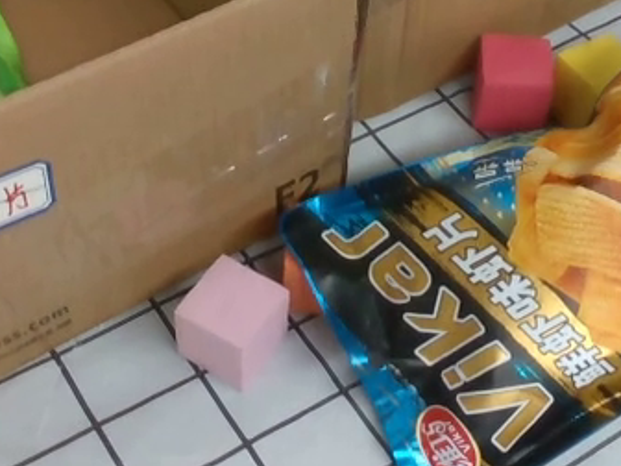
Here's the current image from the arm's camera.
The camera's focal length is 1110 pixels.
Query: Does the pink block at <231, 322> span less than 2 centimetres in width? Answer yes or no.
Result: no
Query: Horizontally in the photo, is the path from the packet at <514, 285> to the pink block at <231, 322> to the right or to the left?
Result: left
